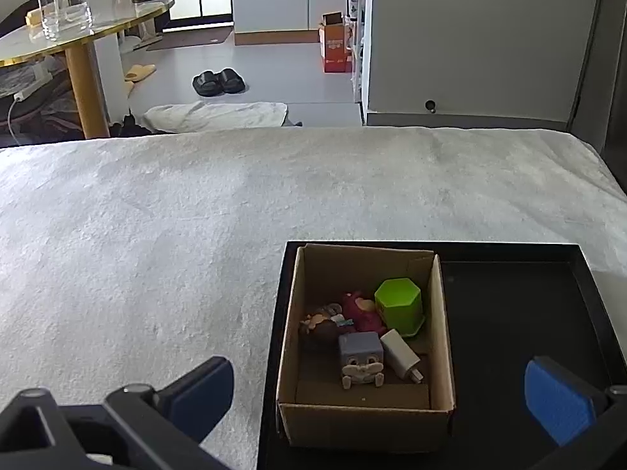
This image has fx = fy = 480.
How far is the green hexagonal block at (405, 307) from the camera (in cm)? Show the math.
Actual size ≈ 4.8 cm
Edge pixels: (378, 311), (422, 305)
Size in the image = sqrt((422 - 378)^2 + (311 - 305)^2) = 44 px
Distance from the camera = focal length * actual size / size in the image = 480 * 4.8 / 44 = 52.4 cm
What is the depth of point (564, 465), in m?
0.07
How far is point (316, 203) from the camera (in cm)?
76.0
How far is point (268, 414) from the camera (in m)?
0.45
